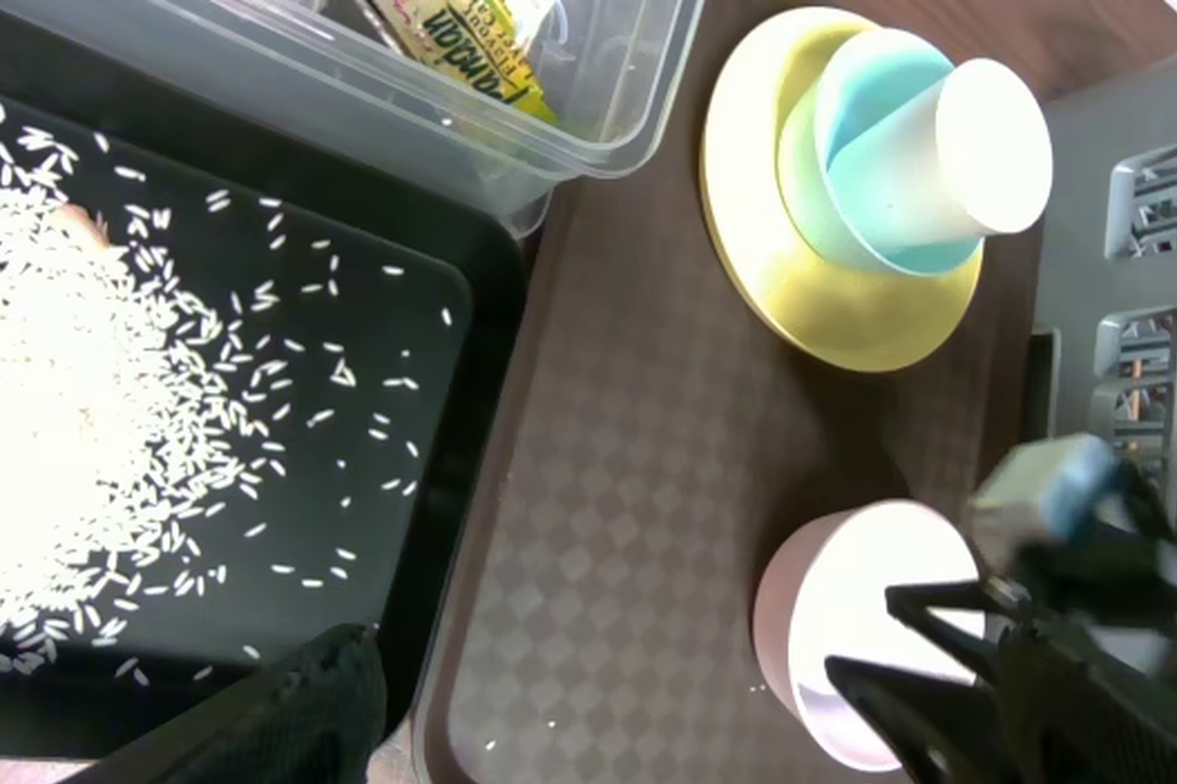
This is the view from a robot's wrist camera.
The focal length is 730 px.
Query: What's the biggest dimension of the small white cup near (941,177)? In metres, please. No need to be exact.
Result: 0.10m
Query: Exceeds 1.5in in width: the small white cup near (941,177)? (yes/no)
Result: Yes
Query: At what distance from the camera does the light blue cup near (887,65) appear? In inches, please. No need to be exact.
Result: 14in
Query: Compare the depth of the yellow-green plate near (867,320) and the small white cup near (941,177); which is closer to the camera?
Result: The small white cup
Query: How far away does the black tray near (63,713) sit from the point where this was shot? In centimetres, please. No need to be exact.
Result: 21cm
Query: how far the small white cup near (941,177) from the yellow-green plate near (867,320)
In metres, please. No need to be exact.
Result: 0.10m
